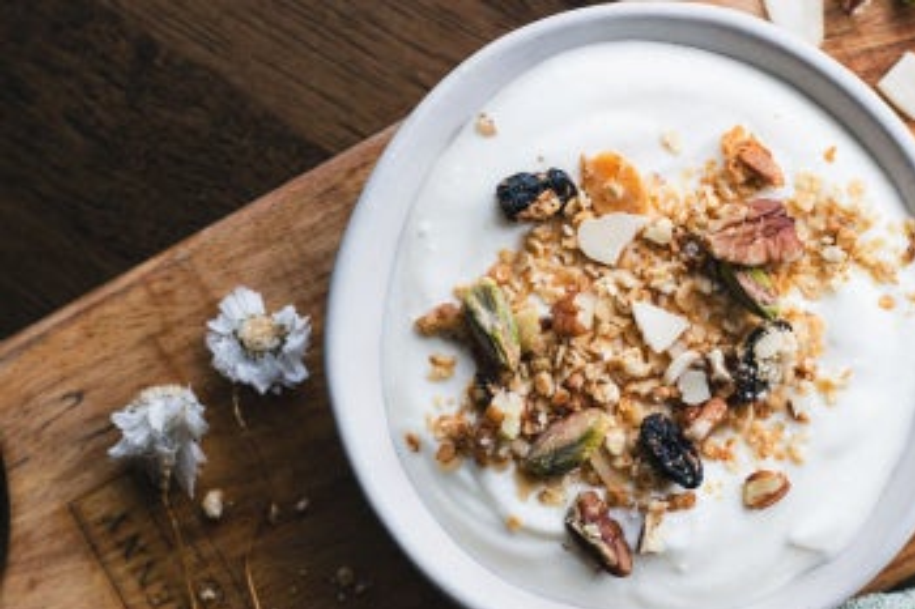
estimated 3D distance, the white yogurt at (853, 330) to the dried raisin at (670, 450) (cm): 4.9
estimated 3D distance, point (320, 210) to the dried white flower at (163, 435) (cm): 6.4
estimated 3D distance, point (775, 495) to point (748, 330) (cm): 3.6
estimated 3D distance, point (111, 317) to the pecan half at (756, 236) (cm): 16.0
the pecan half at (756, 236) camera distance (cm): 44.7
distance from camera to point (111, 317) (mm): 503
